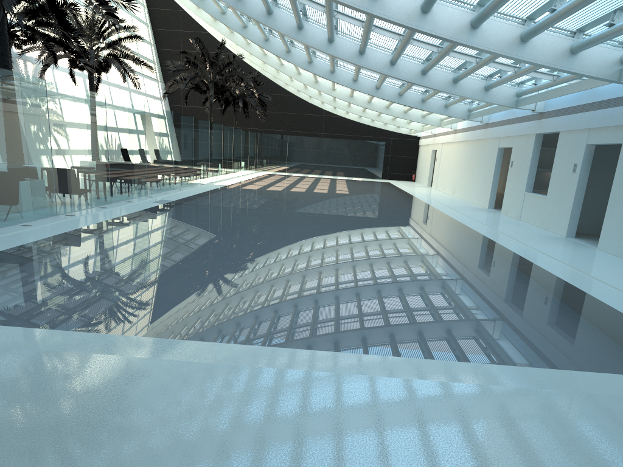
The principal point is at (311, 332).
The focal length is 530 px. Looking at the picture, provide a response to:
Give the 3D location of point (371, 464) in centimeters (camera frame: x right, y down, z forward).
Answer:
(34, 75, 300)

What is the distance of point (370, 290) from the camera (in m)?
7.06

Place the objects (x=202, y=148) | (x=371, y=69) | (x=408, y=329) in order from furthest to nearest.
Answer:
(x=202, y=148), (x=371, y=69), (x=408, y=329)

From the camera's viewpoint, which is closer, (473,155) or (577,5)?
(577,5)

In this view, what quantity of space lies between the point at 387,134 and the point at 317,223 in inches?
1146

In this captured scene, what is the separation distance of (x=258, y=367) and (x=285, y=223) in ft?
30.1

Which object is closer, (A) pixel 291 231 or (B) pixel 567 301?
(B) pixel 567 301

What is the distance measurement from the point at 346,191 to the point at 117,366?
73.5 feet

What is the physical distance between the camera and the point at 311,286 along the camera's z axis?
277 inches

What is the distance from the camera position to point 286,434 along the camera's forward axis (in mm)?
3255

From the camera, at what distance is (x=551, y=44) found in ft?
32.3

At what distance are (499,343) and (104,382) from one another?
3705mm

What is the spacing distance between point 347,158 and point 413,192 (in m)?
12.4

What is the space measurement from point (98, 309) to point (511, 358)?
414 centimetres

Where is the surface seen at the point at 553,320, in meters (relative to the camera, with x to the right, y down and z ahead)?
(2.86, -0.14, 6.28)

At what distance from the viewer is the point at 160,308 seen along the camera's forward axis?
18.6 feet

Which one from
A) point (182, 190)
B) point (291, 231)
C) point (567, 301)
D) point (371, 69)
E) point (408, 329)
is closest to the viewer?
point (408, 329)

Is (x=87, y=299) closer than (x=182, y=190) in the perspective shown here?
Yes

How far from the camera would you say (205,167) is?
2384cm

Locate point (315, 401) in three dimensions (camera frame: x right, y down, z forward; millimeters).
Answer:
(28, 483, 3717)

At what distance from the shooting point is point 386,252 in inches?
391

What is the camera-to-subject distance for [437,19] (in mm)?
9794

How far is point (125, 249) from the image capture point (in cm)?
856
